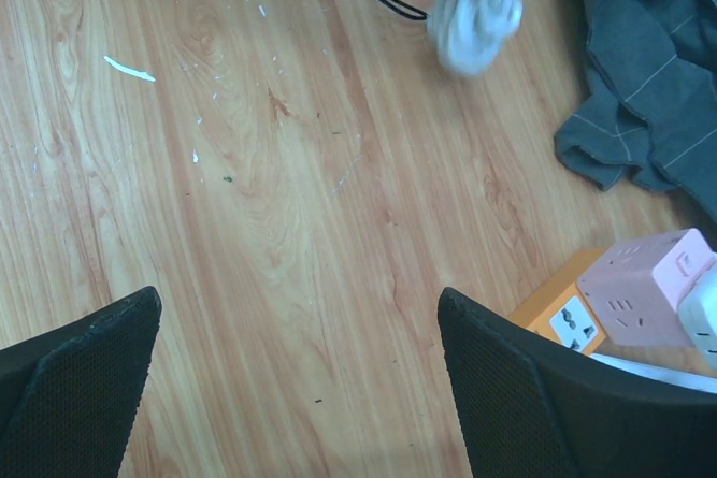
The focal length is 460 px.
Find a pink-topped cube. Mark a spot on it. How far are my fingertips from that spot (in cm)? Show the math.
Where the fingertips would meet: at (297, 298), depth ≈ 14.9 cm
Pink-topped cube: at (634, 286), depth ≈ 30.0 cm
Forward = object depth − fingertip depth = 30.0 − 14.9 = 15.1 cm
Right of the fingertips ≈ 21.5 cm
Down from the fingertips ≈ 1.2 cm
Total distance = √(forward² + right² + down²) = √(15.1² + 21.5² + 1.2²) = 26.3 cm
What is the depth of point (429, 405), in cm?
32.3
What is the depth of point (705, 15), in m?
0.398
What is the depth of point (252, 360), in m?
0.292
